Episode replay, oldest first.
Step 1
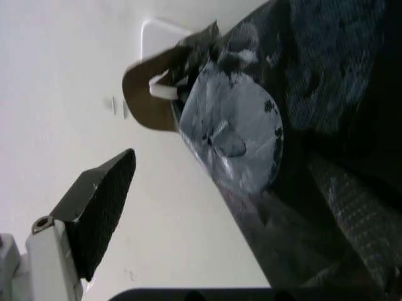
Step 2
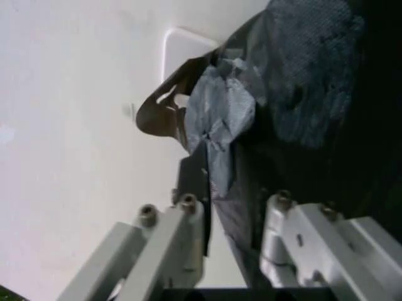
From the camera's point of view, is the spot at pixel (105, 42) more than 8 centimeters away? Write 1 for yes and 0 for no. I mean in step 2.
1
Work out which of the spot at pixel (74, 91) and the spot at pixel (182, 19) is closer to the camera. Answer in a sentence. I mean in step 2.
That's the spot at pixel (182, 19).
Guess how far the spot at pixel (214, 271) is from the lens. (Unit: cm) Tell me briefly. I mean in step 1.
26.4 centimeters.
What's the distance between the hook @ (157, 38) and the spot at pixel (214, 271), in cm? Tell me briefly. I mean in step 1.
Roughly 21.8 centimeters in a straight line.
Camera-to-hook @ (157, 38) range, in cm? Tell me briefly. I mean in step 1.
14.5 centimeters.
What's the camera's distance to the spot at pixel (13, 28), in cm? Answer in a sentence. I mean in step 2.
It's about 18.9 centimeters away.
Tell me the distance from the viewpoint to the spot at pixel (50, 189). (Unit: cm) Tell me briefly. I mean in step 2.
Roughly 30.3 centimeters from the viewpoint.
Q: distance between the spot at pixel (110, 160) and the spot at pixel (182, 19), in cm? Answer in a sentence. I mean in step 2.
The distance is about 15.3 centimeters.
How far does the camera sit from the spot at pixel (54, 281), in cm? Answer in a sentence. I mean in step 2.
The camera is 37.0 centimeters from the spot at pixel (54, 281).
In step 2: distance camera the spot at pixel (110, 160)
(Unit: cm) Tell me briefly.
23.4 centimeters, roughly.
